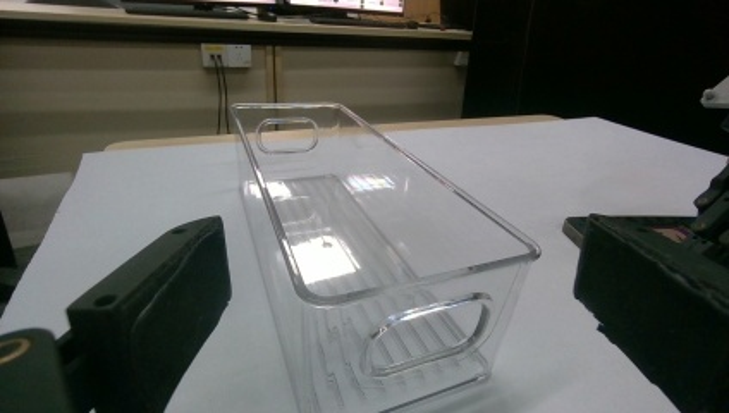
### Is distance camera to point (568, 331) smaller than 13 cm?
no

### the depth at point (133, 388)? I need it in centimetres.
approximately 6 cm

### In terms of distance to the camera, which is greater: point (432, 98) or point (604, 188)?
point (432, 98)

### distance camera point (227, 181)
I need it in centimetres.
approximately 36 cm

